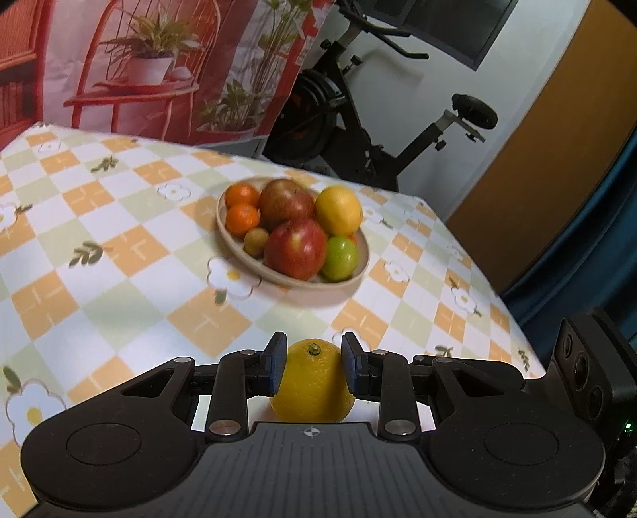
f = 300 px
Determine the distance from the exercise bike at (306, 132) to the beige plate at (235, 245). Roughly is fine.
about 121 cm

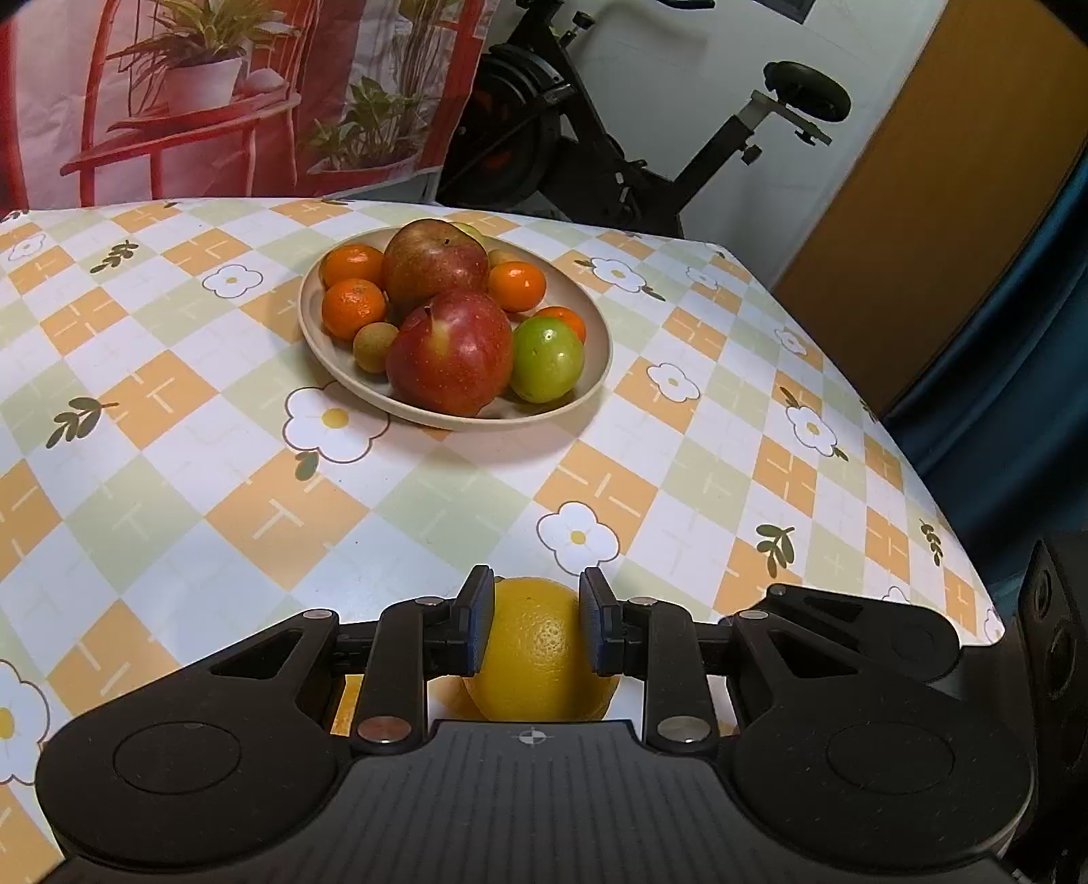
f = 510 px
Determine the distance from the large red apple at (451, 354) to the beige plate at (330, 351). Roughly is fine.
about 8 cm

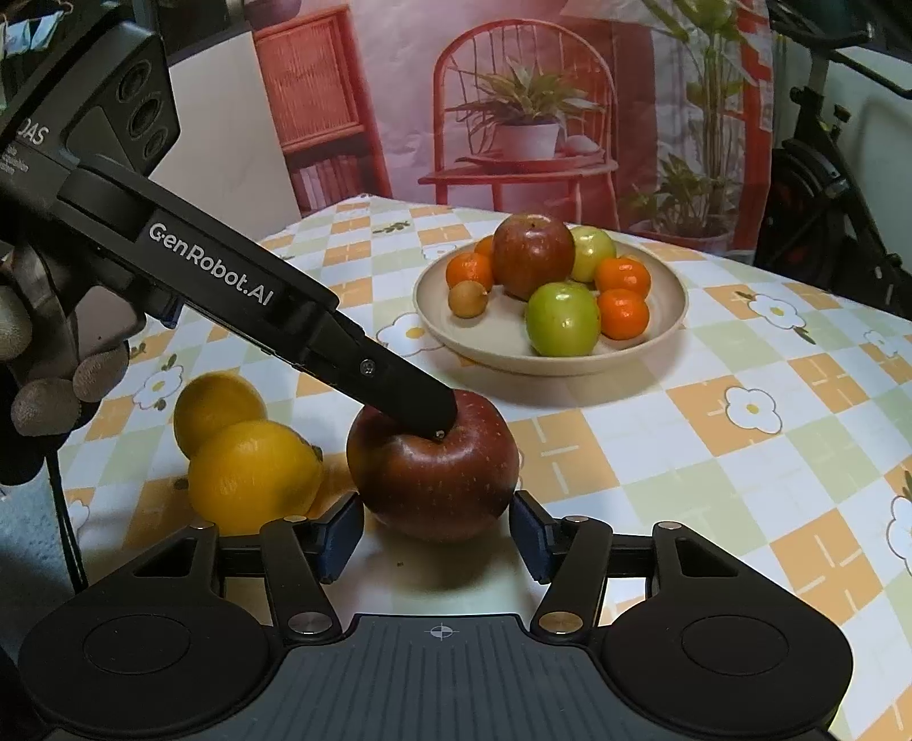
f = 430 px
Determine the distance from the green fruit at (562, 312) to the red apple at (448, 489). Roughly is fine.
about 14 cm

